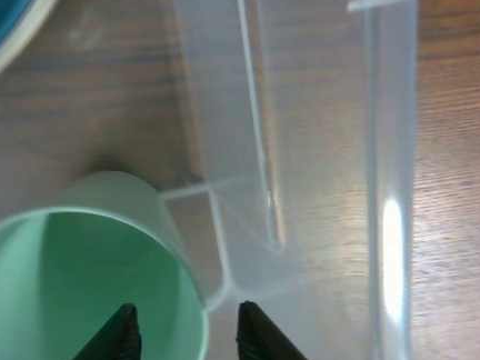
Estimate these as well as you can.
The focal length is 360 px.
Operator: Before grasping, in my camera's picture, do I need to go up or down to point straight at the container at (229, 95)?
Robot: Up, as the camera sees it.
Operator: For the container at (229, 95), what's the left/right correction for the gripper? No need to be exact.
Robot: Maybe 19 mm right.
